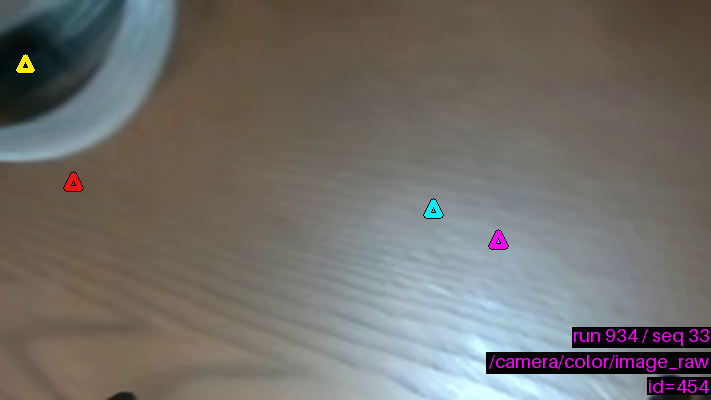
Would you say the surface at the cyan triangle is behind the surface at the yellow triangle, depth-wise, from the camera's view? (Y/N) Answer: N
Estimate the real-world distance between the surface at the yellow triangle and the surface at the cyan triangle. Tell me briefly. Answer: Straight line: 8.2 inches.
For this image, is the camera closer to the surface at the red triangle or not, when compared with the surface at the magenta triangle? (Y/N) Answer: N
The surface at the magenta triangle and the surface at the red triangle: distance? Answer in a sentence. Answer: My estimate is 8.0 inches.
